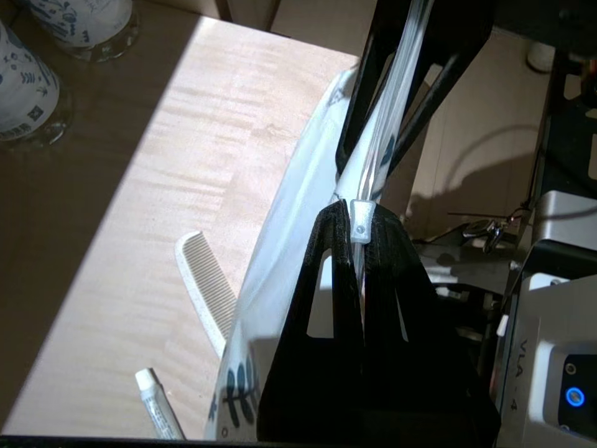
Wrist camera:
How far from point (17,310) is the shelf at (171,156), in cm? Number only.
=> 14.7
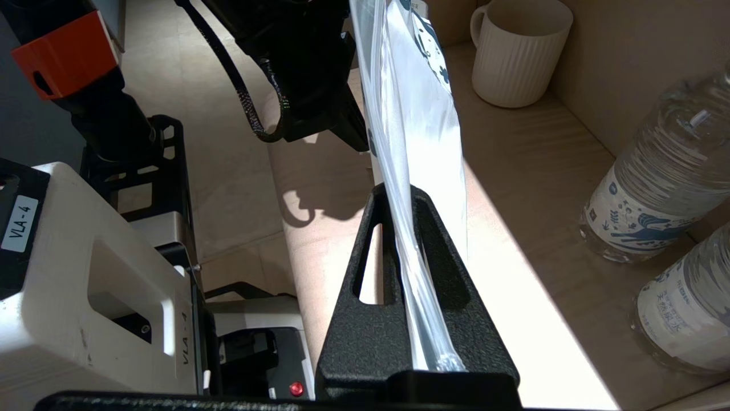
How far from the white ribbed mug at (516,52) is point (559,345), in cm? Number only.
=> 28.4
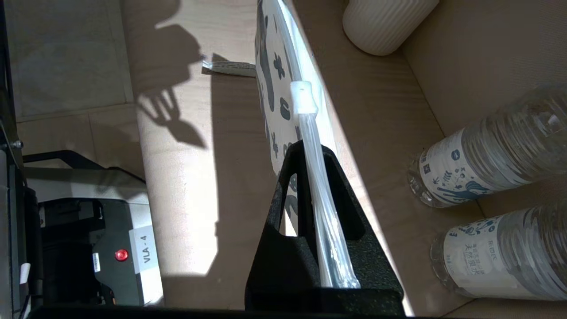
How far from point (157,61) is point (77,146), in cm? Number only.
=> 84.5
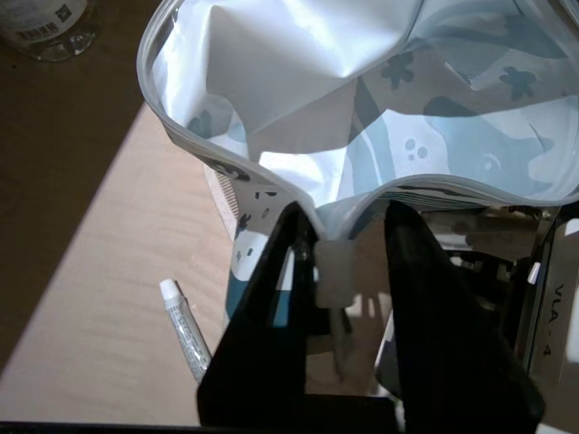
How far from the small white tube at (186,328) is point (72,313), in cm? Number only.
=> 7.5
